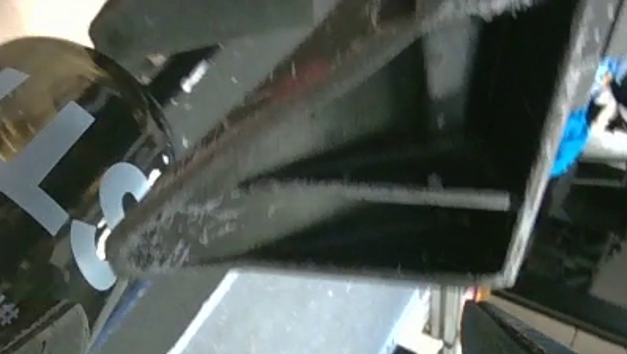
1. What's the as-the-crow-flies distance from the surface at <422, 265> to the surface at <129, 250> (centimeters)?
The actual distance between the surface at <422, 265> and the surface at <129, 250> is close to 5.8 centimeters.
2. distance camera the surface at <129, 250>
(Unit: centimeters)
The surface at <129, 250> has a depth from the camera of 13.0 centimeters.
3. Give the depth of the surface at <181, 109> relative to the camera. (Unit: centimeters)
The range from the camera to the surface at <181, 109> is 29.0 centimeters.
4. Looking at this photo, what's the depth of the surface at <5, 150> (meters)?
From where the picture was taken, the surface at <5, 150> is about 0.146 meters away.
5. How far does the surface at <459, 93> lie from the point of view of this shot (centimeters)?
The surface at <459, 93> has a depth from the camera of 12.2 centimeters.
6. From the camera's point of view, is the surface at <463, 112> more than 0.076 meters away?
Yes
